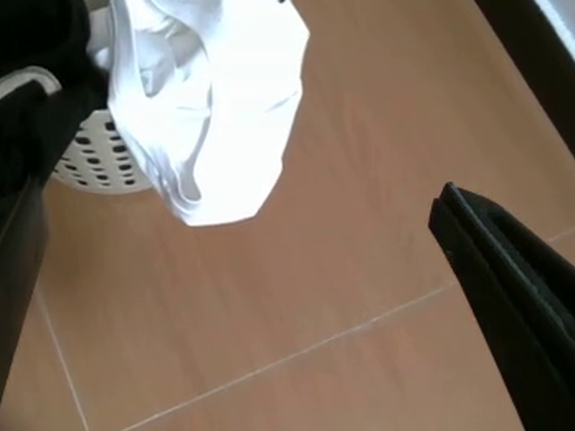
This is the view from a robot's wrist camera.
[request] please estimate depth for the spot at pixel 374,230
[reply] roughly 0.821 m
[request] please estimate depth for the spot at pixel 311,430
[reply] roughly 0.720 m
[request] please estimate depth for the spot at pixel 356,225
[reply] roughly 0.818 m
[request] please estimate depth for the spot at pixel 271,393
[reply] roughly 0.724 m
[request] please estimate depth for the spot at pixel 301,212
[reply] roughly 0.807 m
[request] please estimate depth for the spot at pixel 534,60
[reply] roughly 0.913 m
